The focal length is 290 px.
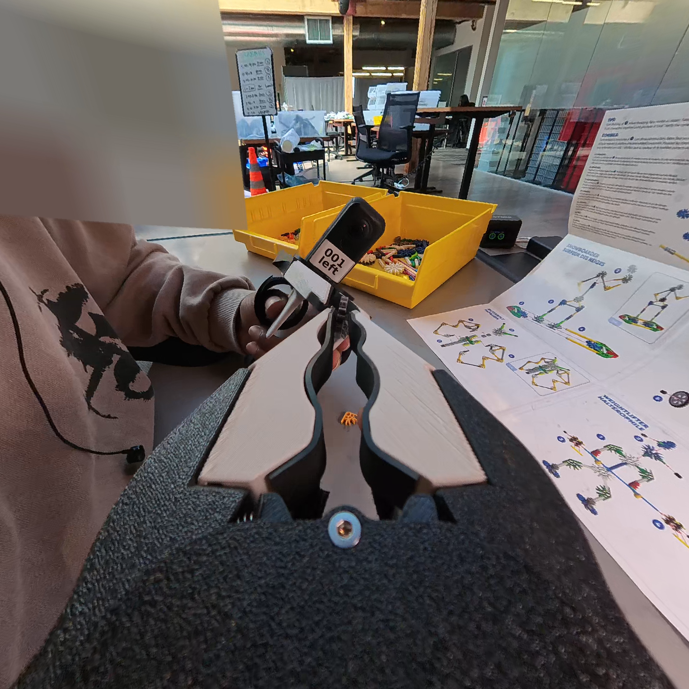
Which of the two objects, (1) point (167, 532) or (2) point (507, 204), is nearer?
(1) point (167, 532)

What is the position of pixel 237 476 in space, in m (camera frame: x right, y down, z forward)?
(-0.024, 0.030, 0.065)

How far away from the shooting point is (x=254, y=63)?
5.779ft

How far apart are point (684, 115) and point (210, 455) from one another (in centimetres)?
48.8

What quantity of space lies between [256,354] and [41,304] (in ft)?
0.51

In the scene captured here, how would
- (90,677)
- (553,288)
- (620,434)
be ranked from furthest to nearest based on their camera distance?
(553,288)
(620,434)
(90,677)

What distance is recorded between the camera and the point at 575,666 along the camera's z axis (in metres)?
0.04

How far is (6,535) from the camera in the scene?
0.14 metres

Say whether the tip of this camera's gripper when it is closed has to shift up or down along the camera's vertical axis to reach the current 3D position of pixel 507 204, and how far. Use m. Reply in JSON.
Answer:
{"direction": "up", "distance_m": 1.695}

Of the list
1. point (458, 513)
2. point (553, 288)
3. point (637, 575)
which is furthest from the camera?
point (553, 288)

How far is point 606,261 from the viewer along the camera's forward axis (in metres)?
0.37

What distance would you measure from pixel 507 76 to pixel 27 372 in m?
6.51

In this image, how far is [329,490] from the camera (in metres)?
0.24

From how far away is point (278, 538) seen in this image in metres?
0.05

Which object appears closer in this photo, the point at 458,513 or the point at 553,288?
the point at 458,513

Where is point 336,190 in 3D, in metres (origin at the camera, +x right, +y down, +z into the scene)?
(-0.022, -0.399, 0.746)

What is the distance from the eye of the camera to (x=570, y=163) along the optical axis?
3.91 metres

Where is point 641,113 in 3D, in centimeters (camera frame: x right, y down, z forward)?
(32.7, -25.4, 31.8)

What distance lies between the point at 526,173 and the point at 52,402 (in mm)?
5982

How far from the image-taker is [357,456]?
262 millimetres

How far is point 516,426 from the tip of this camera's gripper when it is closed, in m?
0.23

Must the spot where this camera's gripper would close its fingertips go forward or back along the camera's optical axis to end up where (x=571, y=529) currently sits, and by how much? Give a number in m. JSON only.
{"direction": "back", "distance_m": 0.097}

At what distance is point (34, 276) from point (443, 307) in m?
0.46

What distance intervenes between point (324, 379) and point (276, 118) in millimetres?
2992

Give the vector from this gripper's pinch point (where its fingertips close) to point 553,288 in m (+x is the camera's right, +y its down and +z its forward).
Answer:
(0.298, -0.065, 0.259)

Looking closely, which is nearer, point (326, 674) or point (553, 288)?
point (326, 674)

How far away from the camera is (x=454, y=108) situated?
2.62 meters
